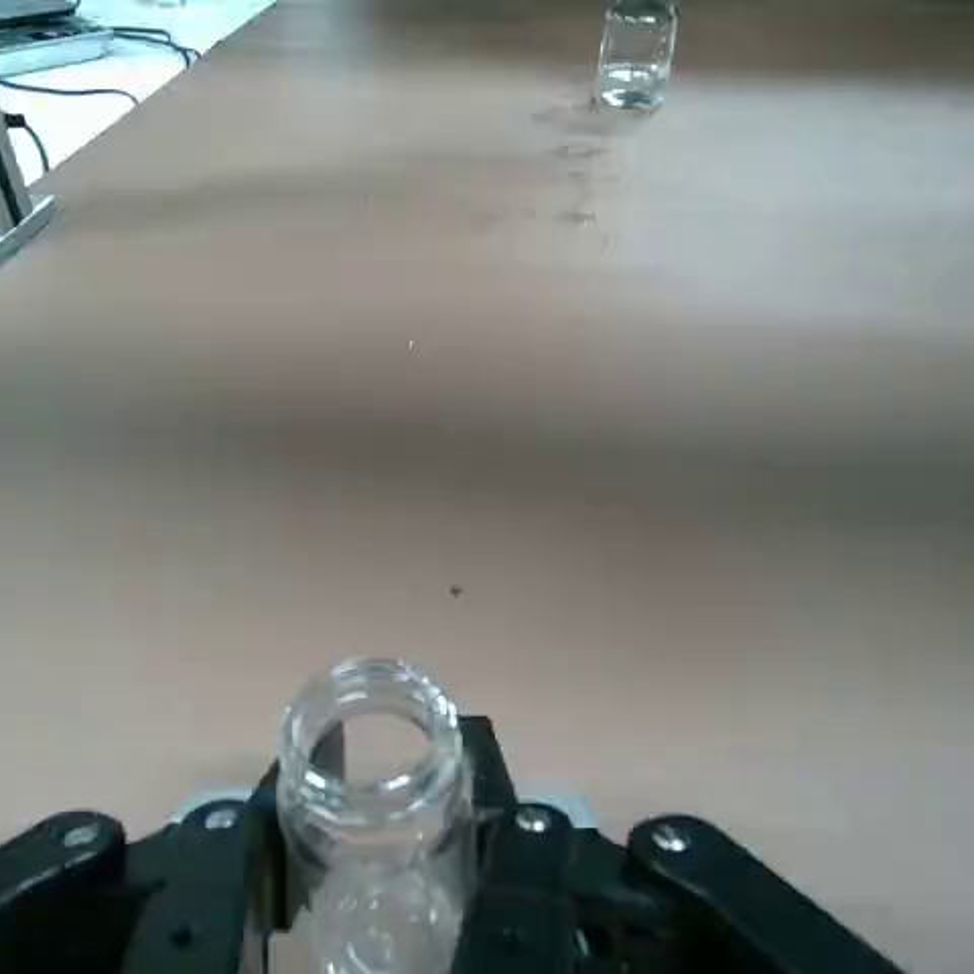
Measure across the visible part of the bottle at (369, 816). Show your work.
Actual span ≈ 2.9 cm
Endpoints: (281, 816), (471, 816)
Span in pixels = 471 − 281 = 190 px
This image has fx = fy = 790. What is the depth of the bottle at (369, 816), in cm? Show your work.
Distance = focal length × actual span ÷ span in pixels = 790 × 2.9 ÷ 190 = 12.1 cm
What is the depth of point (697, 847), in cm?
10.1
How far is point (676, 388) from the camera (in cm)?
33.0
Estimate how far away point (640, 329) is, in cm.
36.6
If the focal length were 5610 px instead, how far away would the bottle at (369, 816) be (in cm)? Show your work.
Distance = focal length × actual span ÷ span in pixels = 5610 × 2.9 ÷ 190 = 85.6 cm
